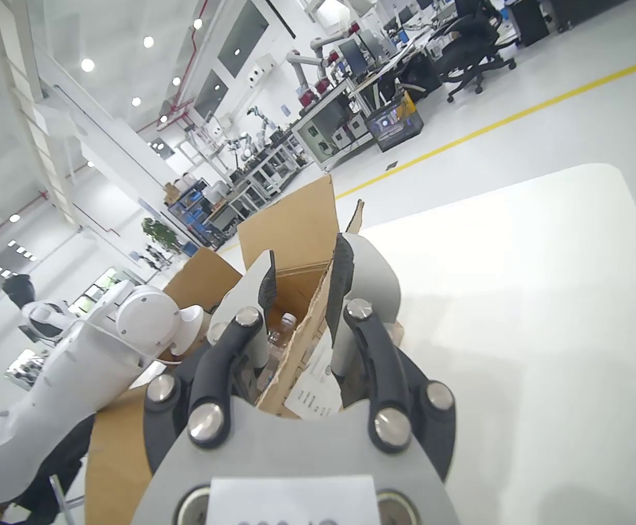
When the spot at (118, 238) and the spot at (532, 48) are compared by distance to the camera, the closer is the spot at (532, 48).
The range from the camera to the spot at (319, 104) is 3.17 metres.
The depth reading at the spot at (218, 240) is 5.44 metres.
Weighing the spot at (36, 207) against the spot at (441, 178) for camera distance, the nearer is the spot at (441, 178).
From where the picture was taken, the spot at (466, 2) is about 2.08 metres away.
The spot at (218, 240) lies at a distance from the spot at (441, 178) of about 4.85 metres.
